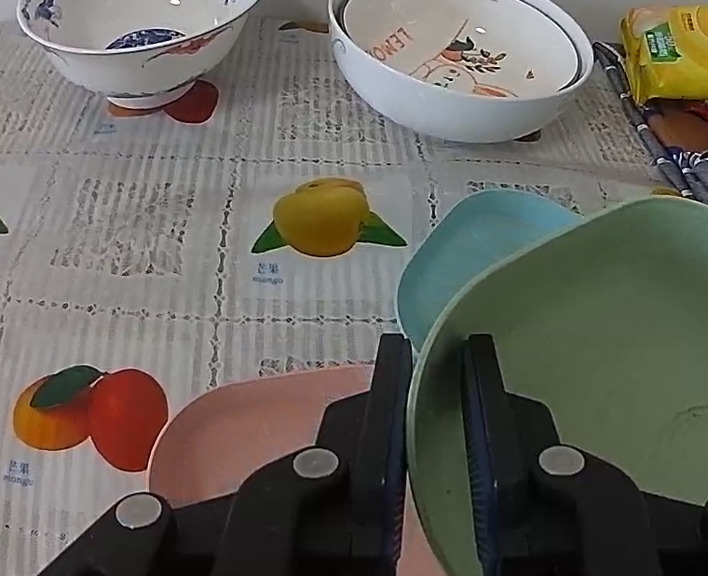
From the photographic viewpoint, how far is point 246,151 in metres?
0.368

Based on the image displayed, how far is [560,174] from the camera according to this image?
377mm

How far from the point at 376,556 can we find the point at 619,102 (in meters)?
0.488

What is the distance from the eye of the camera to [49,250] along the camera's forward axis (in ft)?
1.006

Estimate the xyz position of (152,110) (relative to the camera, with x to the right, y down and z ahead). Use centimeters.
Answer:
(-14.9, -12.3, 38.4)

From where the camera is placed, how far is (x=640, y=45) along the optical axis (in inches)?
16.38

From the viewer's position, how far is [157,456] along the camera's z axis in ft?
0.743

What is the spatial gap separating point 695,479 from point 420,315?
0.596ft

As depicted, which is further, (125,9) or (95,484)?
(125,9)

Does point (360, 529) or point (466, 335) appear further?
point (466, 335)

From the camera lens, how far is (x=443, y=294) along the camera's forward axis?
1.027ft

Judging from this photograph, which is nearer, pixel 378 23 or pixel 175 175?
pixel 175 175

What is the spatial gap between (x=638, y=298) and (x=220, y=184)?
0.266 meters

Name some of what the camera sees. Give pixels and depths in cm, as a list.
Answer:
- desk (142, 229): 32.3 cm
- green plate (646, 397): 14.2 cm

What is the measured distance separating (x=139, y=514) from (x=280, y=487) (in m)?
0.021

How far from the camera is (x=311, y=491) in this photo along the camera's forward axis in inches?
3.08

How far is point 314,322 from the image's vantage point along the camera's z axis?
30.4 cm

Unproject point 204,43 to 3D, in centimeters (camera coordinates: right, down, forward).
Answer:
(-9.5, -14.4, 31.9)
